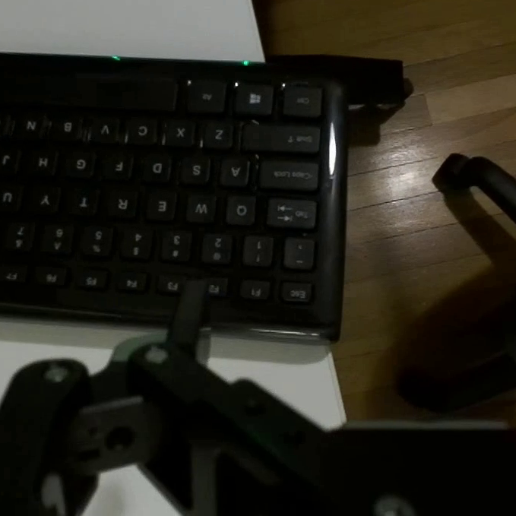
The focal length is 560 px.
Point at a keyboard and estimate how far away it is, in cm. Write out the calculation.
Pixel: (12, 184)
Edges: (45, 316), (56, 56)
Size in the image = √((56 − 45)² + (316 − 56)²) = 260 px
Physical size ≈ 13.6 cm
Depth = focal length × physical size ÷ size in the image = 560 × 13.6 ÷ 260 = 29.3 cm
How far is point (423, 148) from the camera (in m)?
1.05
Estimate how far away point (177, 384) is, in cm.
10.5
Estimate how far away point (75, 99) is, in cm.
28.2
